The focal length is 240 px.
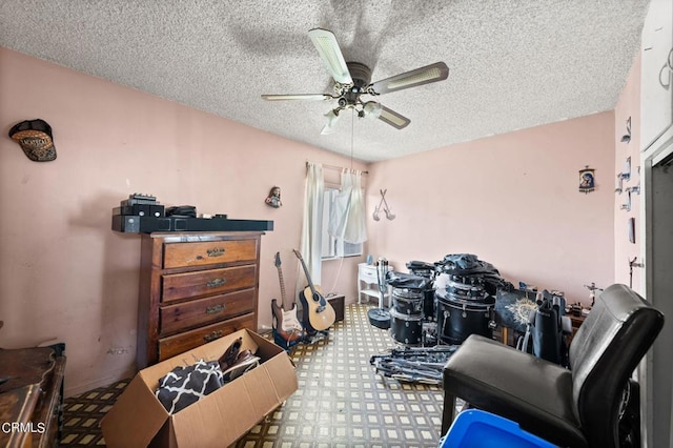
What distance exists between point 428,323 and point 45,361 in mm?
2955

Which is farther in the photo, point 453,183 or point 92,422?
point 453,183

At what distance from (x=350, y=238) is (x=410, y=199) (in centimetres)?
111

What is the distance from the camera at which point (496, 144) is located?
2.76m

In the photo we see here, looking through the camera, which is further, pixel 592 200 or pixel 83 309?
pixel 592 200

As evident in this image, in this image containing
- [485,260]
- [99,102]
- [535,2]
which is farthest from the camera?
[485,260]

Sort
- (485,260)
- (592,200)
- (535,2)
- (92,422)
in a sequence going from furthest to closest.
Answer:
(485,260) > (592,200) > (92,422) > (535,2)

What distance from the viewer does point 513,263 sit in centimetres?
265

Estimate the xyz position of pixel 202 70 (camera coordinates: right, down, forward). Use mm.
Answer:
(-935, -1067, 1667)

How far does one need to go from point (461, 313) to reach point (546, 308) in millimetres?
722

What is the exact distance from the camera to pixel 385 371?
2.03 metres

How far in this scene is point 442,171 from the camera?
323cm

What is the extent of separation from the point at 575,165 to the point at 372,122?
2.00m

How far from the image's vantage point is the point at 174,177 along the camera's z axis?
2129 millimetres

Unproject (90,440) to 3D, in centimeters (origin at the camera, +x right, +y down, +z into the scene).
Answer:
(-140, 123, 137)

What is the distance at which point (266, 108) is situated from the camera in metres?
2.21

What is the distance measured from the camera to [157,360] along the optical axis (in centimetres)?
158

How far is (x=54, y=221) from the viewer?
163cm

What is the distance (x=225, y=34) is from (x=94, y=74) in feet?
3.93

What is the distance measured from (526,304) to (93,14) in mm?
3561

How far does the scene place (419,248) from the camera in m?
3.47

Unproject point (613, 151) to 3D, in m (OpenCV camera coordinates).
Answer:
(2.48, -0.64, 2.14)

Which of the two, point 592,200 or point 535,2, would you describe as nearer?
point 535,2
